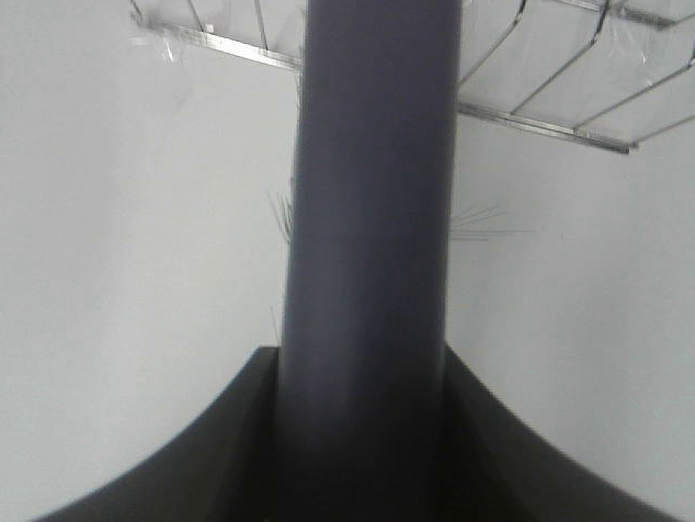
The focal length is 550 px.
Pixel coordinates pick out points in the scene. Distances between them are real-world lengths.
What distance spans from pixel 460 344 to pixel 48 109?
27.5 cm

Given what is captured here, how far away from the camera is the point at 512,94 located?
1.075 feet

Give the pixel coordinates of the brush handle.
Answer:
(369, 216)

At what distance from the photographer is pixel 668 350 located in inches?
13.36

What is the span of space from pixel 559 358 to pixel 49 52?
34.8 cm

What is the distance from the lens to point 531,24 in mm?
328

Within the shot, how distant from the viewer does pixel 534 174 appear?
331 mm

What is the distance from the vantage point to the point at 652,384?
1.113 ft

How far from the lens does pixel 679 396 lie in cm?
34.1

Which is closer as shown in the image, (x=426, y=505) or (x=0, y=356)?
(x=426, y=505)

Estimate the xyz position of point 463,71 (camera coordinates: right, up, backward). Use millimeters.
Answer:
(70, 114, -328)

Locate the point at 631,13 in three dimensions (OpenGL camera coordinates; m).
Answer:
(0.174, 0.151, -0.333)

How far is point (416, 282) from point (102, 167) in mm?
275

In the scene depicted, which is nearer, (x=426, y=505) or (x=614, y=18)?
(x=426, y=505)

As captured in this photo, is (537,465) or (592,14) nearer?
(537,465)

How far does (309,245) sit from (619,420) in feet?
1.027

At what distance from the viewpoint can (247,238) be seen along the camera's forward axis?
320 millimetres

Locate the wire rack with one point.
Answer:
(545, 127)

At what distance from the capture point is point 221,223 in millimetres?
319
